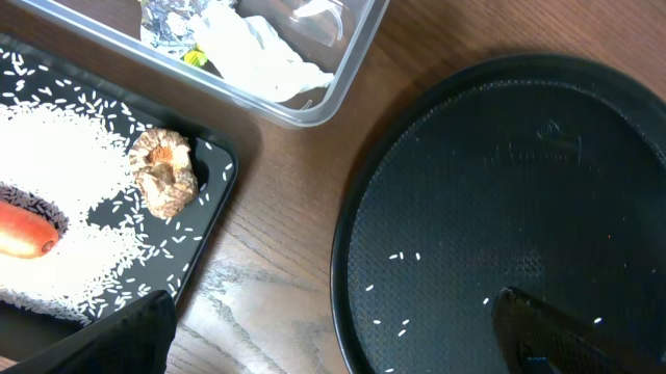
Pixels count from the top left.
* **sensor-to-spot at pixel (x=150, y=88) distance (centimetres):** 25.8
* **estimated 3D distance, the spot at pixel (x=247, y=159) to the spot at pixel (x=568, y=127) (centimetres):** 28.2
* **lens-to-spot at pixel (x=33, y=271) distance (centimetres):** 24.6
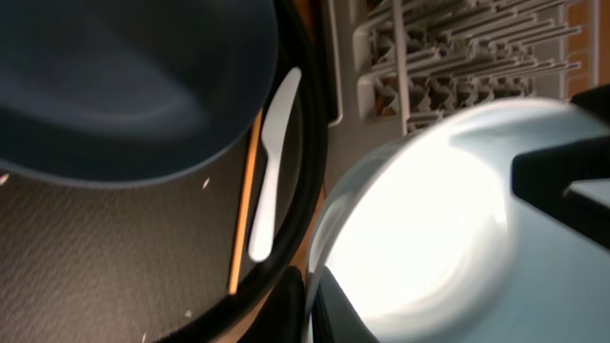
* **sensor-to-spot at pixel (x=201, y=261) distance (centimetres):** 24.8
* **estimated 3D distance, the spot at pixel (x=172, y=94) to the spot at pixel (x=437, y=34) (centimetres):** 33.3
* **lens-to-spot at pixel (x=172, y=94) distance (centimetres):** 23.0
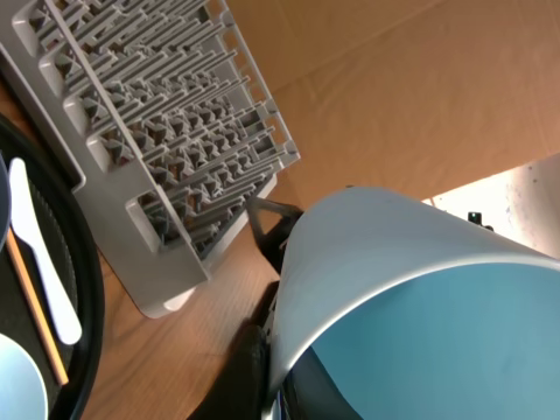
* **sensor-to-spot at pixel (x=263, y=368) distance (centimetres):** 7.9
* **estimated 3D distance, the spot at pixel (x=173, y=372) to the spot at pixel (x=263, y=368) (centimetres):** 40.6
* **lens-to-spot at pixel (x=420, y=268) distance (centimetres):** 6.9
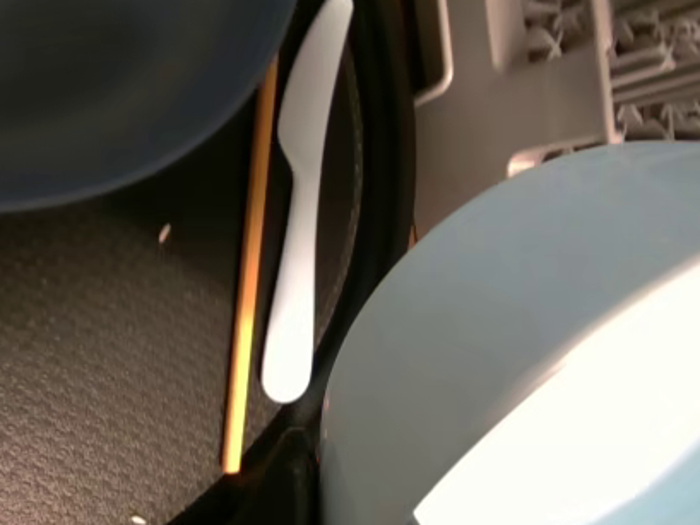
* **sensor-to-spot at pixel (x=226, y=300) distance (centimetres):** 21.5
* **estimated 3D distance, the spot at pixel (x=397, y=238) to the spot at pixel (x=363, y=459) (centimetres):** 17.8
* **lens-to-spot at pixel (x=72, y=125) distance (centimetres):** 17.5
